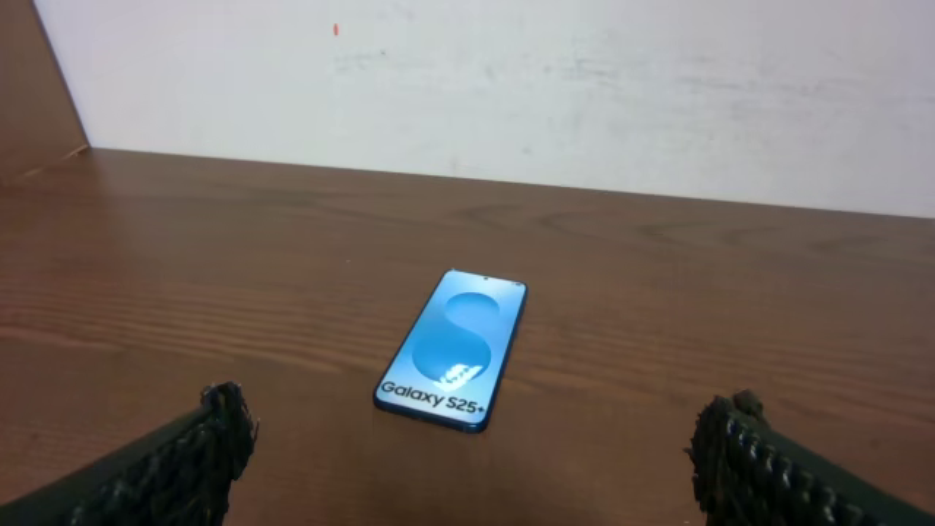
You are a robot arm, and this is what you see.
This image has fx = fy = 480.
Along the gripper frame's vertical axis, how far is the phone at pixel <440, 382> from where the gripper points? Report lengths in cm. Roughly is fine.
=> down by 13
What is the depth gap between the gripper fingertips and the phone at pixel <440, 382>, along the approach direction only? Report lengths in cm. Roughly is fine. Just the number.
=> 17
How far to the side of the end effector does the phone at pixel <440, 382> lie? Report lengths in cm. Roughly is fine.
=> left by 2
